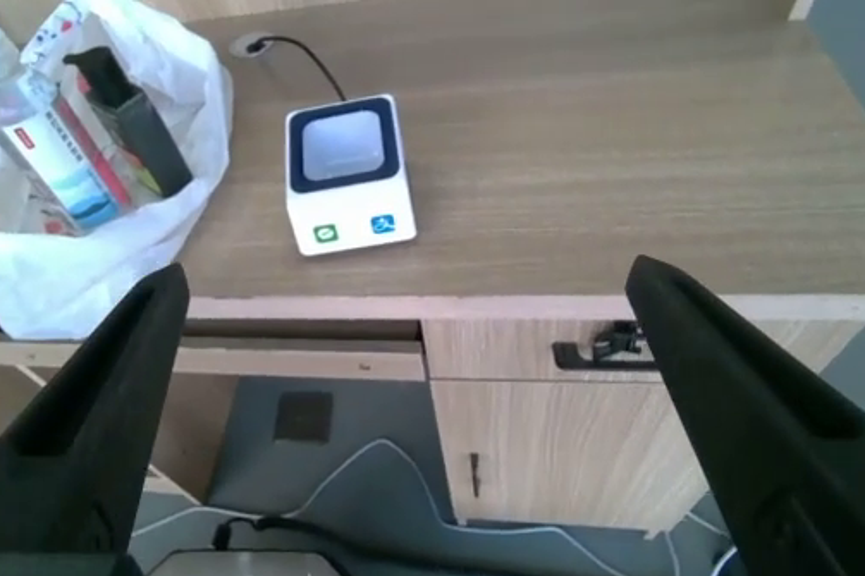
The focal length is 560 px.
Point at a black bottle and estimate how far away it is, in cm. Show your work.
Pixel: (124, 109)
Endpoints: (110, 131), (151, 104)
Size in pixels = √((151 - 110)² + (131 - 104)²) = 49 px
True size ≈ 4.5 cm
Depth = focal length · true size / size in pixels = 560 · 4.5 / 49 = 51.4 cm
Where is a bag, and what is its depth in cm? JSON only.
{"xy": [50, 277], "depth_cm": 43.4}
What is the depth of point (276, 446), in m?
1.09
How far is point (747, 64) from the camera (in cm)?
55.0
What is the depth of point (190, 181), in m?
0.53
